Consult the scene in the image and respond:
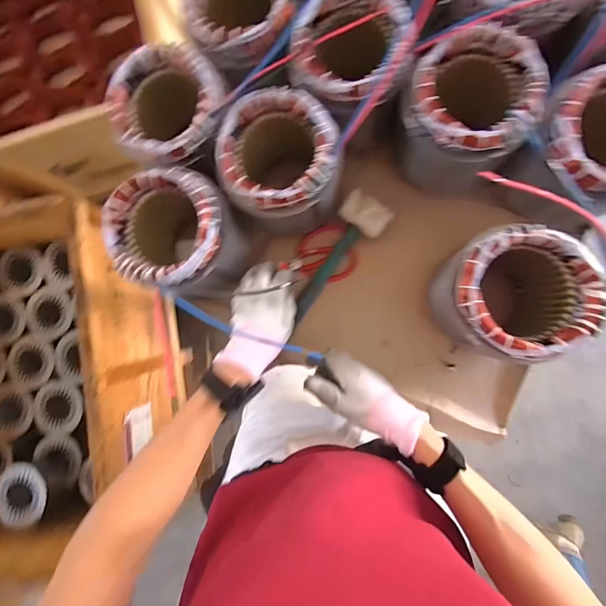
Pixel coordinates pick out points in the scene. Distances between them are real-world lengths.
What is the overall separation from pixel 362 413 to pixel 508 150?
1.123 feet

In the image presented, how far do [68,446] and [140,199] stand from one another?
85.6 centimetres

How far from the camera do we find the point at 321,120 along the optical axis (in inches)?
15.69

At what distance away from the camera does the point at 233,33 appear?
16.17 inches

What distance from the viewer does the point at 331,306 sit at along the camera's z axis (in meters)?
0.556

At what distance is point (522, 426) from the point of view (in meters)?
1.213

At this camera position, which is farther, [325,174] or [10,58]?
[10,58]

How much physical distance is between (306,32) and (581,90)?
1.028 ft

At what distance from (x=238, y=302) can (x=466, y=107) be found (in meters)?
0.390

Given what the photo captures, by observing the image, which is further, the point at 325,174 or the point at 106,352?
the point at 106,352

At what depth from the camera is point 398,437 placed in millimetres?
368

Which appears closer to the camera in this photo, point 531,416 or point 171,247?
point 171,247

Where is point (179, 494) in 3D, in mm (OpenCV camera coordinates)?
(-123, 191, 359)

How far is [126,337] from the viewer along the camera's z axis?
3.061 ft

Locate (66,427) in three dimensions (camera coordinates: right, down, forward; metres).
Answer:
(-0.647, 0.340, 0.980)

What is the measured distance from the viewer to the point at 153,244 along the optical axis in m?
0.489

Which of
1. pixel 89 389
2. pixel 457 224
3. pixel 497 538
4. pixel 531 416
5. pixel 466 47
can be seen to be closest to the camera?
pixel 497 538

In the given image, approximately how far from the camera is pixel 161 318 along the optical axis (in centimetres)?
108.7

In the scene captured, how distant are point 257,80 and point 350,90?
110 mm

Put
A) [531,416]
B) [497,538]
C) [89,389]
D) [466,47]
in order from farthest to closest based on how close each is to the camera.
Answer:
[531,416], [89,389], [466,47], [497,538]

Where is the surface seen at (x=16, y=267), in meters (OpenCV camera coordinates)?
(-0.809, -0.103, 0.996)

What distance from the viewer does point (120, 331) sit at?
0.910 metres

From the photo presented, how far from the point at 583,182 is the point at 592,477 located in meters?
1.433
